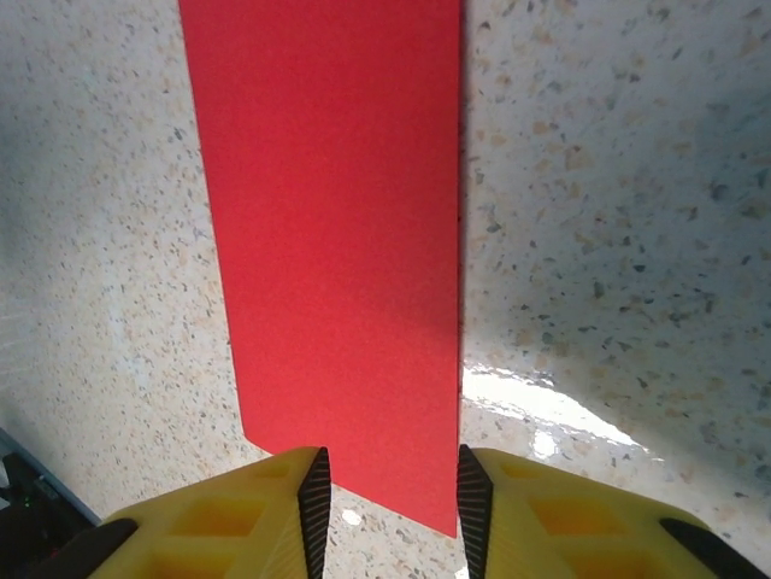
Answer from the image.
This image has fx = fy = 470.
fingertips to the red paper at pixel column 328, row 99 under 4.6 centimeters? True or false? false
